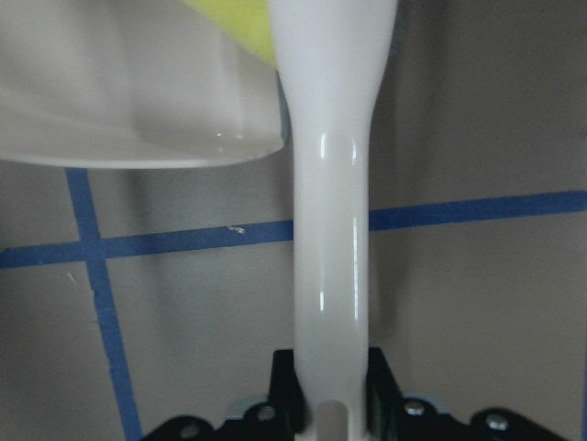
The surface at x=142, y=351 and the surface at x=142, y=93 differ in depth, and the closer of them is the surface at x=142, y=93.
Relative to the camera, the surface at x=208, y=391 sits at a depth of 22 centimetres.
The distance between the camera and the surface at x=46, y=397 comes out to 22 centimetres.
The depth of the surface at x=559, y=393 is 22 centimetres.
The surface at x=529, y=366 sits 21 centimetres from the camera.
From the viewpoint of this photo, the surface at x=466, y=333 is 21 centimetres away.
